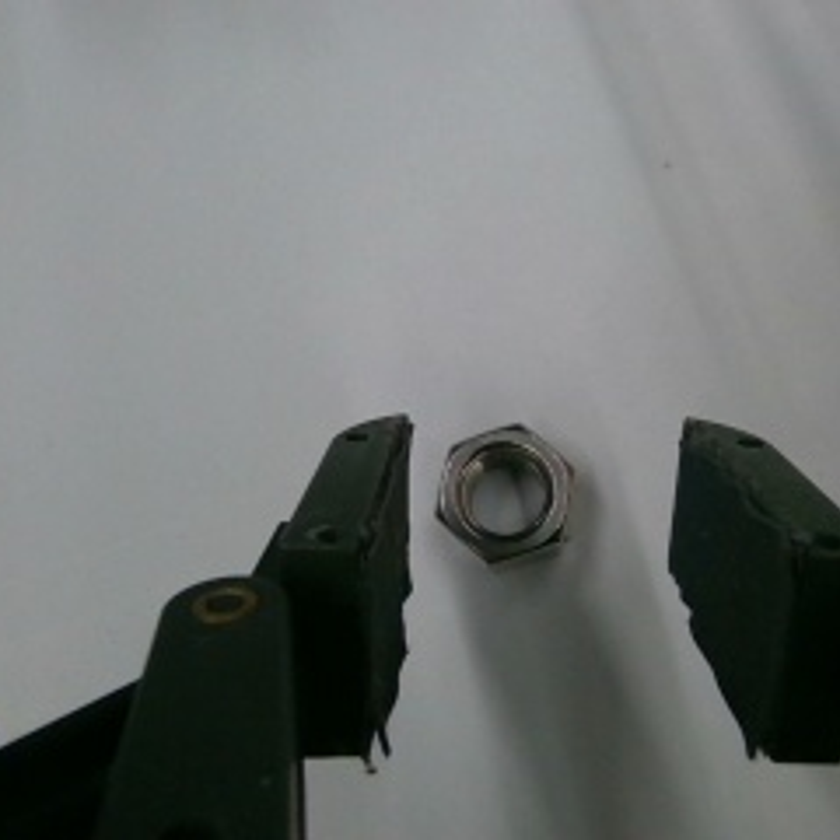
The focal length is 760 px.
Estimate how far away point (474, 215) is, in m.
0.147
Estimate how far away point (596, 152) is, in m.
0.148
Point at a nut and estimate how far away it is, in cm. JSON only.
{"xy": [509, 446], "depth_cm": 12.4}
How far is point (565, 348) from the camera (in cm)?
13.8
